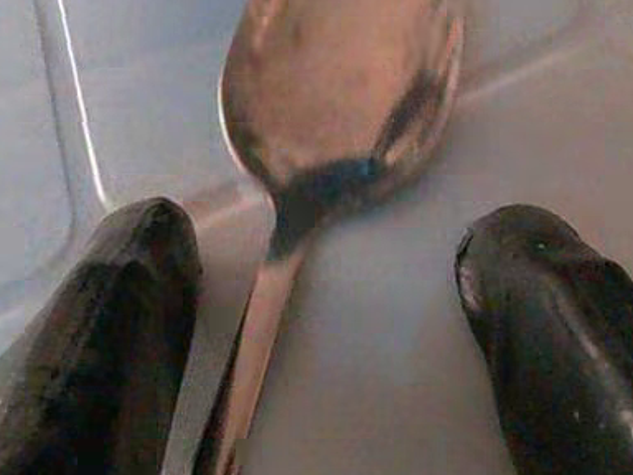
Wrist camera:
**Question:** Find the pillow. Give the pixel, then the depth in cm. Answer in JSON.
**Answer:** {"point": null, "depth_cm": null}

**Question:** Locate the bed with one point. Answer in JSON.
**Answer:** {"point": null}

**Question:** spoon visible? Answer in JSON.
**Answer:** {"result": true}

**Question:** In this photo, does the spot at <122, 335> lie less than 20 centimetres from the point the shot was taken from? Answer in JSON.
**Answer:** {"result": true}

